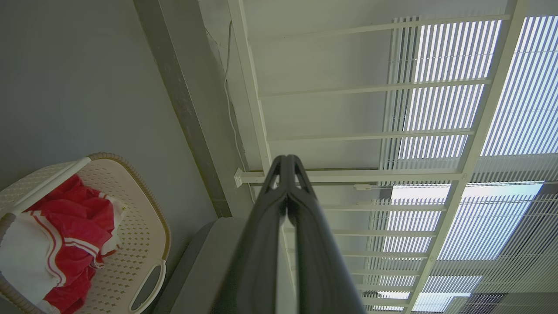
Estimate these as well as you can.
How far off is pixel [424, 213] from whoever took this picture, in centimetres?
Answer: 103.4
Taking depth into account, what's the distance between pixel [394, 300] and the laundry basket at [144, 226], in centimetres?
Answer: 159.1
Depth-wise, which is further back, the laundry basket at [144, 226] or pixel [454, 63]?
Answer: pixel [454, 63]
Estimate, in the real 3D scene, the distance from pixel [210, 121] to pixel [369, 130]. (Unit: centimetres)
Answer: 73.0
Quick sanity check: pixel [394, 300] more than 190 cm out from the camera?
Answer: no
